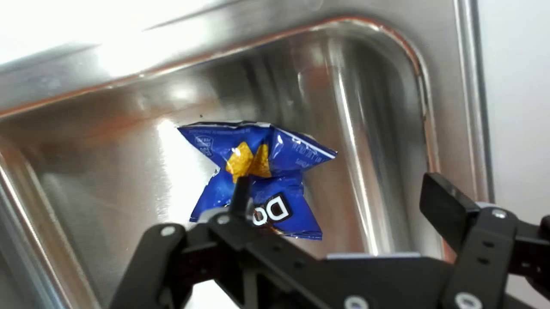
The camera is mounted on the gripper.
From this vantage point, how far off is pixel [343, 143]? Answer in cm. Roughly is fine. It's 30 cm away.
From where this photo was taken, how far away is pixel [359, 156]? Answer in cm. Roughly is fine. Maybe 29 cm.
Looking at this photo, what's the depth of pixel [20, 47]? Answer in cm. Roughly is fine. Somewhere near 20 cm.
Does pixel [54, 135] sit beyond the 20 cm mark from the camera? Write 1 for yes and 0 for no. 1
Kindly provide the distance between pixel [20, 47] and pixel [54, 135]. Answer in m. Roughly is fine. Close to 0.15 m.
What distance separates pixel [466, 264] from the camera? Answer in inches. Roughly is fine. Roughly 3 in from the viewpoint.
